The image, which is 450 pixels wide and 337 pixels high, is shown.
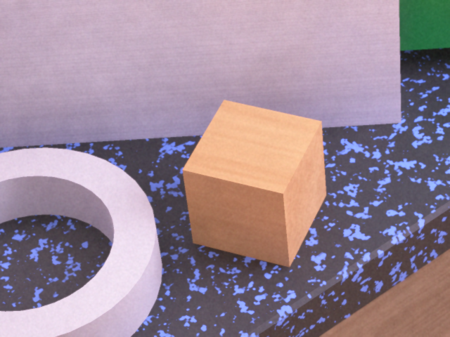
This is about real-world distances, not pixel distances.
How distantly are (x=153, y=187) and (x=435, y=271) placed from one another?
1042mm

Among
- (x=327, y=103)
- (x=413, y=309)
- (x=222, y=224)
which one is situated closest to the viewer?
(x=222, y=224)

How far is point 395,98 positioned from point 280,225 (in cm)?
9.8

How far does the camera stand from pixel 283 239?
27.70 inches

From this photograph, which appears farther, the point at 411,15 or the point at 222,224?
the point at 411,15

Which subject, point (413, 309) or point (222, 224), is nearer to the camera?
point (222, 224)

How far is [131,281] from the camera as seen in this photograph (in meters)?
0.684

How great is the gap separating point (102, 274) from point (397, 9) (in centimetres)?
16.8

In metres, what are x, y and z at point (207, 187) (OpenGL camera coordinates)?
(-0.007, -0.008, -0.700)

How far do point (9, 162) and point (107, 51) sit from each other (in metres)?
0.064

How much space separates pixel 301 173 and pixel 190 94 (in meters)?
0.081

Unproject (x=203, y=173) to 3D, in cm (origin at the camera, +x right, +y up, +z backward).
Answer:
(-0.9, -0.2, -69.6)

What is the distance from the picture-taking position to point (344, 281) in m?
0.712

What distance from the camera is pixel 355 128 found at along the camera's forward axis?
0.771m

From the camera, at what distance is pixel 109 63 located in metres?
0.746

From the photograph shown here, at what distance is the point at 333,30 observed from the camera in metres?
0.733

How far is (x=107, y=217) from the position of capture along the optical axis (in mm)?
722

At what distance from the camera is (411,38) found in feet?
2.538

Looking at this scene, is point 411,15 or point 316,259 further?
point 411,15

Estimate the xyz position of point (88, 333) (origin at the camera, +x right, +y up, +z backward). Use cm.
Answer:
(-5.4, -6.5, -67.5)

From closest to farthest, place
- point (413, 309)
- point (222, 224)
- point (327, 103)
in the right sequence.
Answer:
point (222, 224) → point (327, 103) → point (413, 309)

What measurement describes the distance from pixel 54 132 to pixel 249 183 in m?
0.124

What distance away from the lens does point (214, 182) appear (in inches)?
27.39
